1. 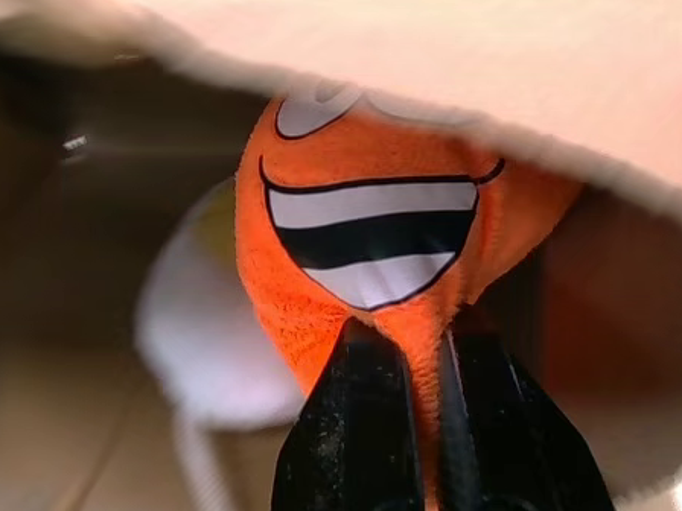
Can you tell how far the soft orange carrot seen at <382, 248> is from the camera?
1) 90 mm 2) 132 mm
1)
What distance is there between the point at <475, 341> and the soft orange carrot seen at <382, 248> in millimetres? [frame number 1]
20 mm
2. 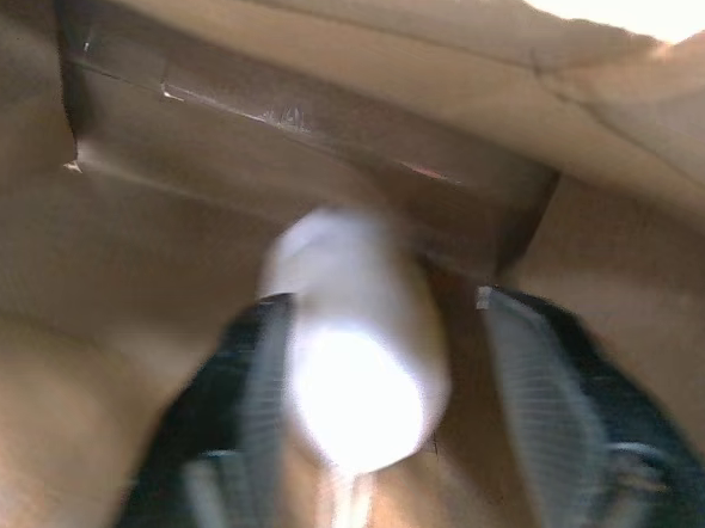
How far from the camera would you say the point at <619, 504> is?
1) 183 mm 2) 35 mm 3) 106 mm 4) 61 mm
4)
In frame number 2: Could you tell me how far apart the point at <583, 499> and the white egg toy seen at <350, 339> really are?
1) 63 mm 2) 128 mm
1)
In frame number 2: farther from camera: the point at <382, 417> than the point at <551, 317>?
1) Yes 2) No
1)
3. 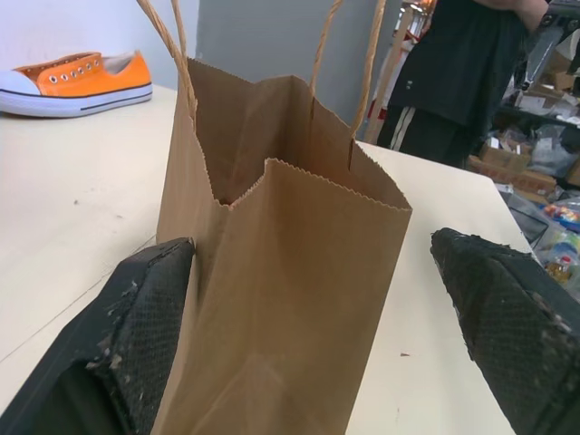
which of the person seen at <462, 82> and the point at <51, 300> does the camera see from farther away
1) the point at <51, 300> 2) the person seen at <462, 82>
2)
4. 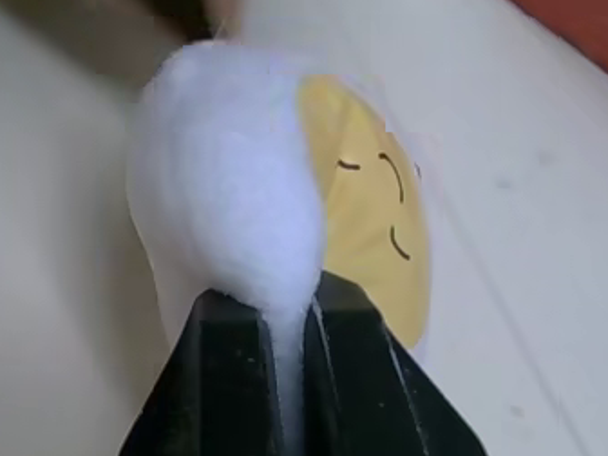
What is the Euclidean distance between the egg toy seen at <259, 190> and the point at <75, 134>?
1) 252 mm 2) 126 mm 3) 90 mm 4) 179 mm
3)
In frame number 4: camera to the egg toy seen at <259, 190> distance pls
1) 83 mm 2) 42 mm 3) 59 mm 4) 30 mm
1)
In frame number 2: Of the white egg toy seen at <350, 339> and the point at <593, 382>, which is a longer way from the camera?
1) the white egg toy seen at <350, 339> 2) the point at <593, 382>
1)
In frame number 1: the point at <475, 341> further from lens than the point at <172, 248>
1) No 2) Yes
1)
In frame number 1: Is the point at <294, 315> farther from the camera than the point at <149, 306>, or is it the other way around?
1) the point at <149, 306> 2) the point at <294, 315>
1)
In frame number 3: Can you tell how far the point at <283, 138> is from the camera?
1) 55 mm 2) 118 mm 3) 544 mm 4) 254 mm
4)
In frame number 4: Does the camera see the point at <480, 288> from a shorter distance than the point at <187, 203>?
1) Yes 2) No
2)
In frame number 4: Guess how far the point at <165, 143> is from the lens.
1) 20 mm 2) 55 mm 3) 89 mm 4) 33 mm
3)
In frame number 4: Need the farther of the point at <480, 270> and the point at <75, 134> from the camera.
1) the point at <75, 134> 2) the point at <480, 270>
2)
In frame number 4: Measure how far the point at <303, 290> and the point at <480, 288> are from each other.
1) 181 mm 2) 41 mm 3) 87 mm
1)
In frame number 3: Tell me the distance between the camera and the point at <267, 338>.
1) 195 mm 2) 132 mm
2)
